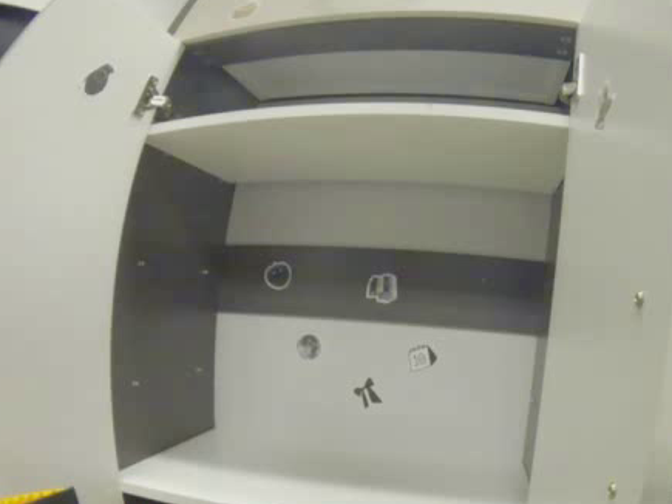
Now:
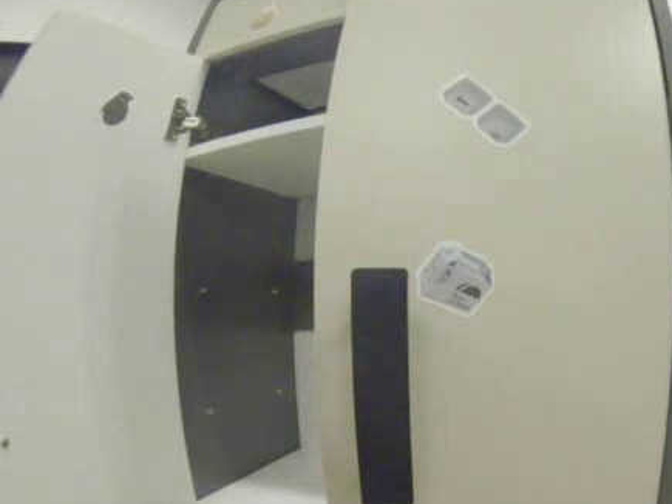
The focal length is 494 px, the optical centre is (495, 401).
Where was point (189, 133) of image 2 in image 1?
[154, 111]
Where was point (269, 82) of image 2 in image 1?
[233, 70]
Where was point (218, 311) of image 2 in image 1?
[153, 287]
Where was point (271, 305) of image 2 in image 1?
[199, 284]
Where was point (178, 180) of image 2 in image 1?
[136, 155]
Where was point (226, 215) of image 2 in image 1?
[171, 194]
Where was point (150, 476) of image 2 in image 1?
[77, 444]
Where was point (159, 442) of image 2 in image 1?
[89, 410]
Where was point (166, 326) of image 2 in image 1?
[106, 296]
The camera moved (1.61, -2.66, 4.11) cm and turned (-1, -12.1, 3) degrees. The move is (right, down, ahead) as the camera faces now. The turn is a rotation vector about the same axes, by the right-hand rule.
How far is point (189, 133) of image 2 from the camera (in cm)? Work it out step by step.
Same point in image 1: (154, 111)
Lens distortion: too large to triangulate
Depth ≈ 39.3 cm
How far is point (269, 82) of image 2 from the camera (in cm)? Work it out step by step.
Same point in image 1: (233, 70)
Lens distortion: too large to triangulate
Depth ≈ 48.8 cm
